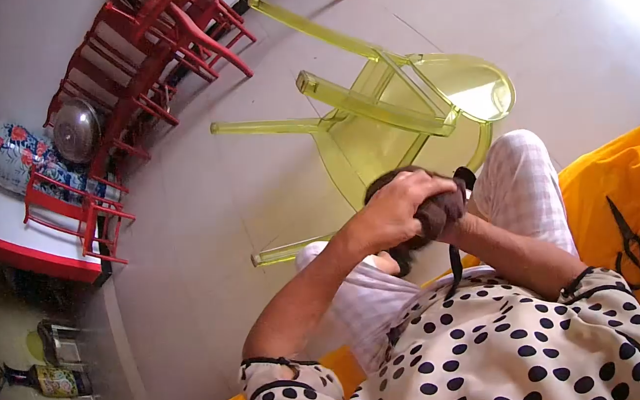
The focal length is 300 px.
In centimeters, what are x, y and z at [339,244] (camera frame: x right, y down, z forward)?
(2.1, 5.0, 33.7)

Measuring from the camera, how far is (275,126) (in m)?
1.149

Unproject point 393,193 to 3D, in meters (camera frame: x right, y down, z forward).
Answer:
(0.085, -0.007, 0.345)

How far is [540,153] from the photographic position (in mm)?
413

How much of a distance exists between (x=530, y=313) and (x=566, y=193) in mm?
328

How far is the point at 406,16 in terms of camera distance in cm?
128.0

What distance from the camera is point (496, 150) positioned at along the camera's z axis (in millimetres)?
466

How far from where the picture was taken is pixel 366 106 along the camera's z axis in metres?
0.567

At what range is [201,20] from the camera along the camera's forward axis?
1681 mm

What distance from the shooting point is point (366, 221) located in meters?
0.336

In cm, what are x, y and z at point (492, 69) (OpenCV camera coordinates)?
(64.3, -49.6, 93.4)

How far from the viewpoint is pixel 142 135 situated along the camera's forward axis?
6.971 feet

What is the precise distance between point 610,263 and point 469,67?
2.901 feet

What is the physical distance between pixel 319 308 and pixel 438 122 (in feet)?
1.890

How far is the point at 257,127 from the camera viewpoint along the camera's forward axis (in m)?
1.154
